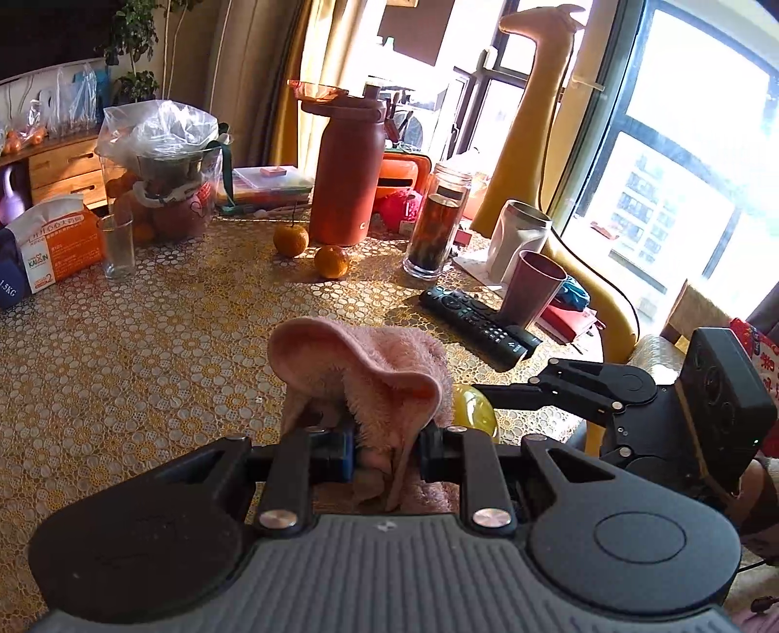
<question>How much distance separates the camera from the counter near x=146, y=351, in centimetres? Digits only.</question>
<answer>31.4</answer>
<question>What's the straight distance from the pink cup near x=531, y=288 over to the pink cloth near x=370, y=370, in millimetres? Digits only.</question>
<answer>404</answer>
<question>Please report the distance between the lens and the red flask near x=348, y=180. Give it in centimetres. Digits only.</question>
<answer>51.7</answer>
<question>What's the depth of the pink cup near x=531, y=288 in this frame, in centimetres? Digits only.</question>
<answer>46.6</answer>
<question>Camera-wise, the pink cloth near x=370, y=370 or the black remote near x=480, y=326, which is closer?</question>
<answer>pink cloth</answer>
